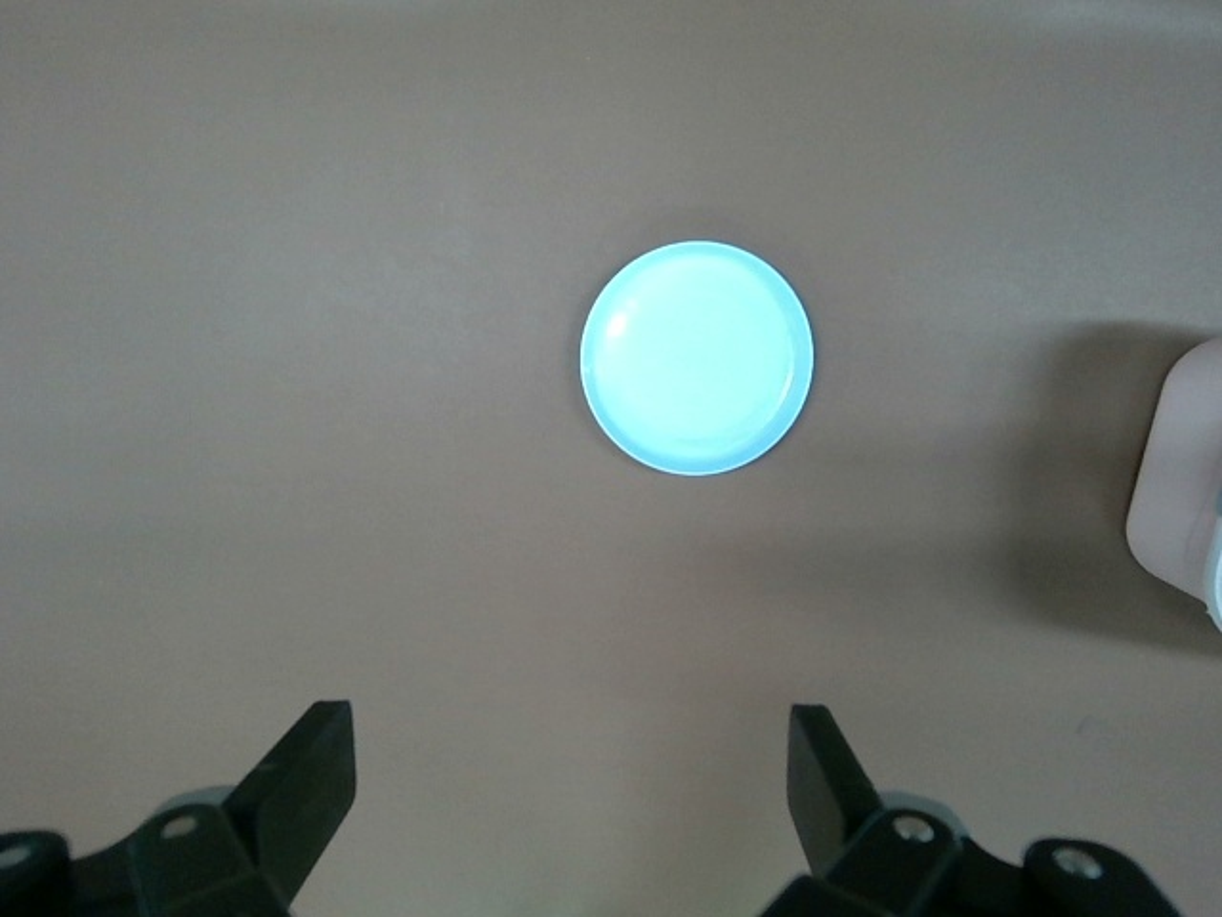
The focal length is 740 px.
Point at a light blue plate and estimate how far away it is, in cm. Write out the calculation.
Pixel: (697, 344)
Endpoints: (614, 440), (779, 276)
Size in the image = √((779 − 614)² + (440 − 276)²) = 233 px
Real size ≈ 18.6 cm
Depth = focal length × real size ÷ size in the image = 740 × 18.6 ÷ 233 = 59.1 cm
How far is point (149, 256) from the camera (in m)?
0.629
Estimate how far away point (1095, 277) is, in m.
0.581
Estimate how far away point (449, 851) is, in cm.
68.9
